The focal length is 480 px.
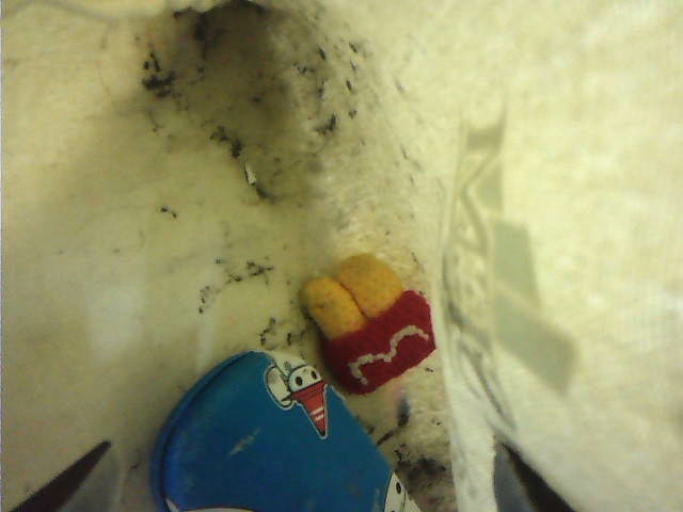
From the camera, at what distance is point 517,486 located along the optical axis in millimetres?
82
